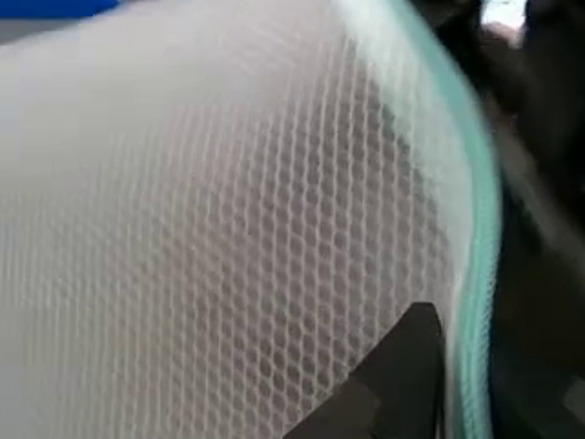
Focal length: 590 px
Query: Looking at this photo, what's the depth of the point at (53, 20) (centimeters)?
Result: 233.1 centimeters
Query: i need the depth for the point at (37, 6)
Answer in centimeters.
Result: 229.5 centimeters
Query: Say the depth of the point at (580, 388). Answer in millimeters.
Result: 67 millimeters
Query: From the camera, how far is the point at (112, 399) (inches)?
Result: 6.4 inches
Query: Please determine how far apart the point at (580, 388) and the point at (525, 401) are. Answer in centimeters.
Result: 0.8 centimeters
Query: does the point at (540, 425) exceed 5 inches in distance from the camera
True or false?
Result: false
